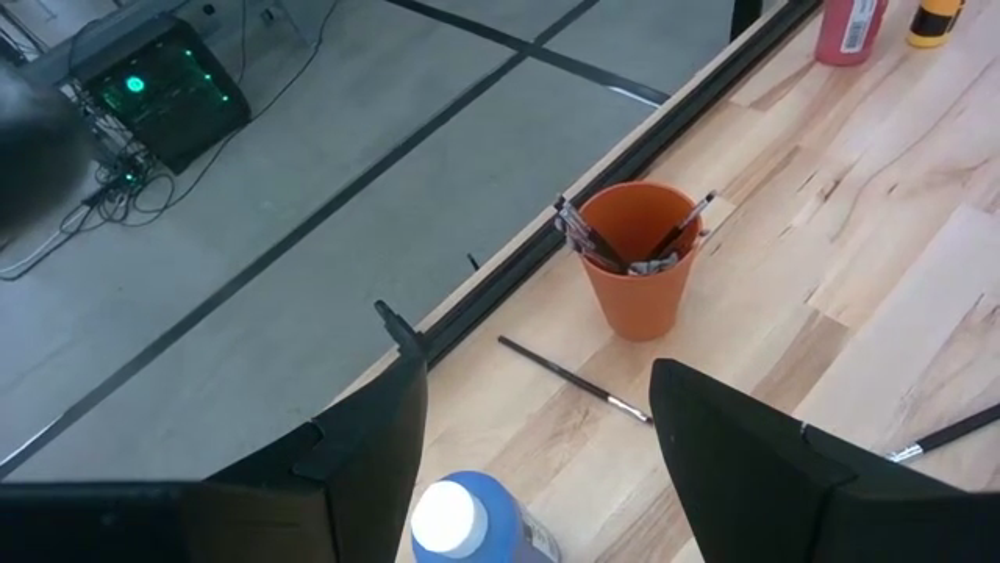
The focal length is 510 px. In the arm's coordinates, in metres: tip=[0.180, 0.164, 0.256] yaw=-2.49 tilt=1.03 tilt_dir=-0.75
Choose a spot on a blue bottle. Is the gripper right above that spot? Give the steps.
Blue bottle: at (461, 524)
Going straight down, the gripper lands: below the image
Error right in the image ≈ -0.057 m
Error up in the image ≈ -0.004 m
Image right, in the arm's axes = (cos(yaw), sin(yaw)) = (cos(-2.49), sin(-2.49)) = (-0.795, -0.606)
Image up, in the arm's axes = (-sin(yaw), cos(yaw)) = (0.606, -0.795)
Move = error right × image right + error up × image up = -0.057 × (-0.795, -0.606) + (-0.004) × (0.606, -0.795) = (0.043, 0.038) m
New position = tip + move = (0.180, 0.164) + (0.043, 0.038) = (0.223, 0.202) m
Distance to move = √(0.043² + 0.038²) = 0.057 m
Lined up (within 0.02 m)? 0.057 ≥ 0.02, so no
